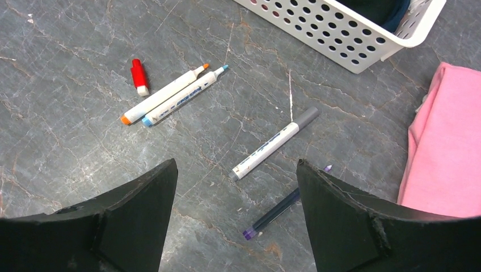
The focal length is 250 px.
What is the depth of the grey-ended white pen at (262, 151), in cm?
27.5
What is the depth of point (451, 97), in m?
0.259
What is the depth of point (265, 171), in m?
0.267
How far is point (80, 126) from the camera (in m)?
0.262
